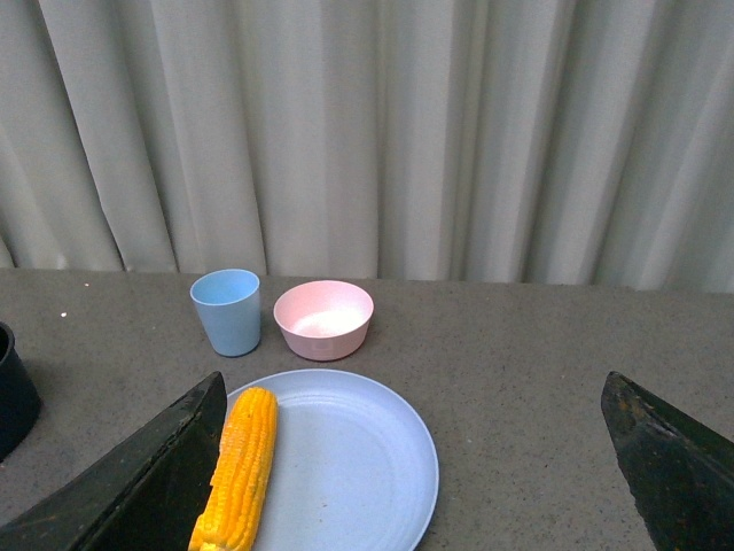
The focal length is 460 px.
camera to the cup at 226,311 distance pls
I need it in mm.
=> approx. 494 millimetres
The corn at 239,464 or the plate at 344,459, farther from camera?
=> the plate
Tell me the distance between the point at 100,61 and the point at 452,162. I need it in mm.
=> approx. 454 millimetres
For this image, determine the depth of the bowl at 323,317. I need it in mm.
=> approx. 595 millimetres
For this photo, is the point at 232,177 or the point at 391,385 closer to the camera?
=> the point at 391,385
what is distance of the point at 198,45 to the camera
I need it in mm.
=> approx. 534 millimetres
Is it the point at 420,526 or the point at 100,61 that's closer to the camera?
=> the point at 420,526
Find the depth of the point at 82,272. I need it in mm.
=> approx. 709 millimetres
